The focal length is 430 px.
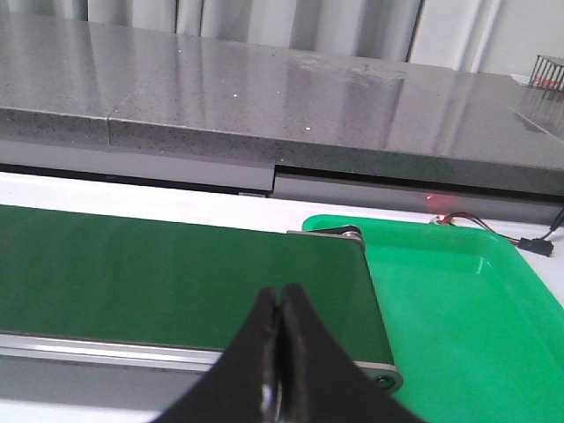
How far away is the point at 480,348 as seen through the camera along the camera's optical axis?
420 mm

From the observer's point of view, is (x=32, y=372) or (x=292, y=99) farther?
(x=292, y=99)

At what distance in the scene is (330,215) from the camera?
54.3 cm

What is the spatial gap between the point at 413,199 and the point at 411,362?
0.960 feet

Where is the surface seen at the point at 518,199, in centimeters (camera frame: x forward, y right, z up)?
(63.6, 34.8, 0.3)

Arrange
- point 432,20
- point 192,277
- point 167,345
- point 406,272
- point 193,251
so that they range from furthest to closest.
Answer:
point 432,20 > point 406,272 > point 193,251 > point 192,277 > point 167,345

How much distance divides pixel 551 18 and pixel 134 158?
110.7 cm

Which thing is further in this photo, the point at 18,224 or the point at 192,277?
the point at 18,224

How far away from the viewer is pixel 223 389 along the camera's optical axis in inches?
2.71

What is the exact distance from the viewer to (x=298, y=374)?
0.07m

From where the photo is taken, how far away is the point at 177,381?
0.32 metres

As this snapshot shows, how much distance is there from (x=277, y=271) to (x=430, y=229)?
0.25m

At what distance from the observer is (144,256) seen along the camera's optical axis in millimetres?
374

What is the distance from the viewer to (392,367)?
303 mm

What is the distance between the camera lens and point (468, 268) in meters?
0.54

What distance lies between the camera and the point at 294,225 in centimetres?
57.5

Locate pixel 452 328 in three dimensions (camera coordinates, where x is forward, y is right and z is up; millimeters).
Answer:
(440, 174, -128)

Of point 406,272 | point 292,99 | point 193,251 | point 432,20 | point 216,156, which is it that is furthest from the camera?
point 432,20

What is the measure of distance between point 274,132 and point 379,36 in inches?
28.23

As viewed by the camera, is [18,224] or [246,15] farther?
[246,15]

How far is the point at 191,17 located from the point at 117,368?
3.247ft

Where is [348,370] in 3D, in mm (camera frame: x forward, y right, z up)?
(73, 12, -28)

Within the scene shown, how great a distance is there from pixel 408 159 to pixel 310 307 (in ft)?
1.74
